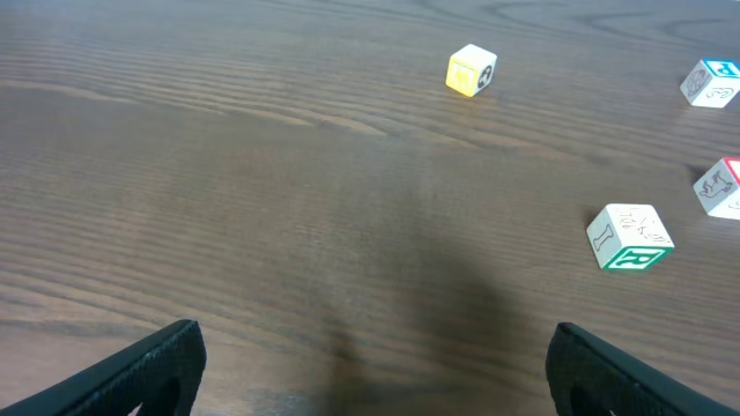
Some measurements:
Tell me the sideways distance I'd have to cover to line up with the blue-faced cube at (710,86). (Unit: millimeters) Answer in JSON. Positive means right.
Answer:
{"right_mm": 298}
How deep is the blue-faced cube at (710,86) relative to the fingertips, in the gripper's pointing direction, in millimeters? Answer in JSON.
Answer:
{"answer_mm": 272}
